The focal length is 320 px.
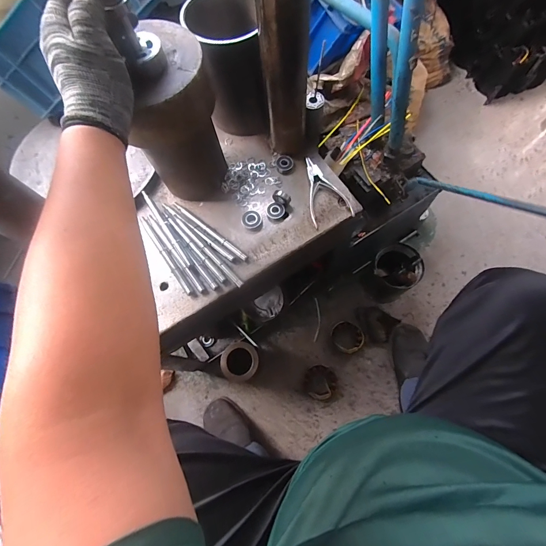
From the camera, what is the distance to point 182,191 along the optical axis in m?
0.531

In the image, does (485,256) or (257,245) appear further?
(485,256)

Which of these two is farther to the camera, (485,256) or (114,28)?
(485,256)

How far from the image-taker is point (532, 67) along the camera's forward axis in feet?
3.305

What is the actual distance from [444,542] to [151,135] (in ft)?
1.609

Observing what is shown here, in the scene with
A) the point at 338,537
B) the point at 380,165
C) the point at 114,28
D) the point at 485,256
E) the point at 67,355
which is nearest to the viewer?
the point at 67,355

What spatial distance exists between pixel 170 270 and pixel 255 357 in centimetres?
35.1

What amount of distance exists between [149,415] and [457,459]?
1.058 ft

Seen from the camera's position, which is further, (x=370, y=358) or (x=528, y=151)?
(x=528, y=151)

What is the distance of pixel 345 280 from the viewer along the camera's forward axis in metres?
0.918

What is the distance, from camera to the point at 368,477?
0.357m

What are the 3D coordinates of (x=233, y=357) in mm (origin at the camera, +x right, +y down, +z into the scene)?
(-91, 193, 772)

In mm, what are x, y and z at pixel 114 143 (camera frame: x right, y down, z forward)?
(-148, -124, 297)

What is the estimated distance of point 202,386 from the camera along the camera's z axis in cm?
88.3

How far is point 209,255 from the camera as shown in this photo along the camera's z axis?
0.506 m

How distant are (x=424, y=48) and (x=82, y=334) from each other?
4.354 ft

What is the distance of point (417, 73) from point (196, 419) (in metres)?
1.207

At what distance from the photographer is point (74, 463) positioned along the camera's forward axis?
0.183 meters

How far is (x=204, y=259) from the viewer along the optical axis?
505 mm

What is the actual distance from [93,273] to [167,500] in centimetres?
14.7

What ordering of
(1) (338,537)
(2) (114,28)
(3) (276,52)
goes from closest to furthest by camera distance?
(1) (338,537), (2) (114,28), (3) (276,52)

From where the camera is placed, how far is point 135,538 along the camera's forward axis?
6.79 inches

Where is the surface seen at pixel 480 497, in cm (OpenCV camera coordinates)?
(18.2, 19.5, 29.2)
